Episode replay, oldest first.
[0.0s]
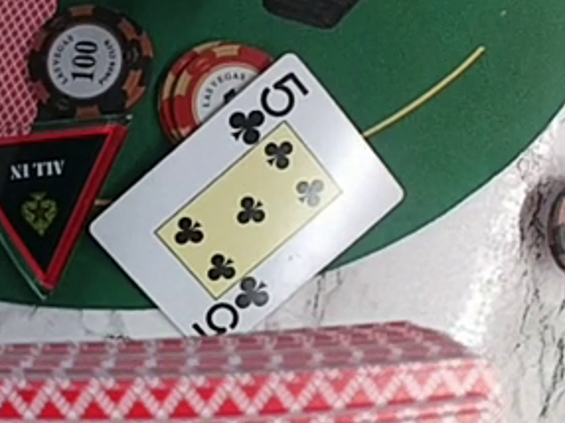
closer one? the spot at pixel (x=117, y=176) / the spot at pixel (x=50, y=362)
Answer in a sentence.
The spot at pixel (x=50, y=362) is nearer.
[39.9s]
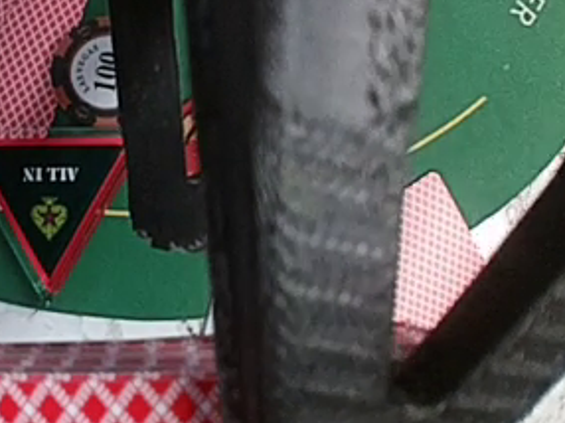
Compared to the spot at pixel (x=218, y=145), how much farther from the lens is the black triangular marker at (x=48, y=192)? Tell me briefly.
Roughly 175 millimetres.
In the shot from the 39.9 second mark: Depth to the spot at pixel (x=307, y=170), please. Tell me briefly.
Roughly 38 millimetres from the viewpoint.
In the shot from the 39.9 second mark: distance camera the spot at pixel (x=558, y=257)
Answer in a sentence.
The camera is 49 millimetres from the spot at pixel (x=558, y=257).
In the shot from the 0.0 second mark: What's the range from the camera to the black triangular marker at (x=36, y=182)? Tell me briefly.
Approximately 213 millimetres.
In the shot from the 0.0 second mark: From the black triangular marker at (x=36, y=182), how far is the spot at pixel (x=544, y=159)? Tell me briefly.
183 millimetres
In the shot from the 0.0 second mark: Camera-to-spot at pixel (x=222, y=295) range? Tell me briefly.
223 millimetres, roughly.
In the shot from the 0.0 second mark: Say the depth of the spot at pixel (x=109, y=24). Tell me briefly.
Maybe 215 millimetres.
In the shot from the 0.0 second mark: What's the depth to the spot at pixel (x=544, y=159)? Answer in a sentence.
It's about 238 millimetres away.
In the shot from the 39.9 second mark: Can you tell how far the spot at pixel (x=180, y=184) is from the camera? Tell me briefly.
Roughly 132 millimetres from the viewpoint.
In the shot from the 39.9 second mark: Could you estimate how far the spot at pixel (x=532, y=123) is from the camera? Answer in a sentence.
It's about 254 millimetres away.
